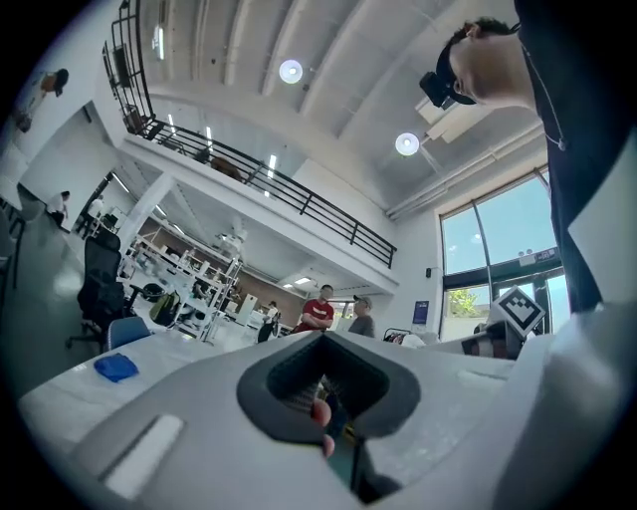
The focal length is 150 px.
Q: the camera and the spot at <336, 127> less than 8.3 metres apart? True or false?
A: true
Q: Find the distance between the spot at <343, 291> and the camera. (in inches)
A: 194.4 inches
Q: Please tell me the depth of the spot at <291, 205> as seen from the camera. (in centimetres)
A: 289.1 centimetres
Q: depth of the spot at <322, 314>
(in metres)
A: 2.176 metres
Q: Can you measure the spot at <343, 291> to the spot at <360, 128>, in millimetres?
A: 4905 millimetres
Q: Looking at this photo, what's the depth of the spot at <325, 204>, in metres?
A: 3.241 metres
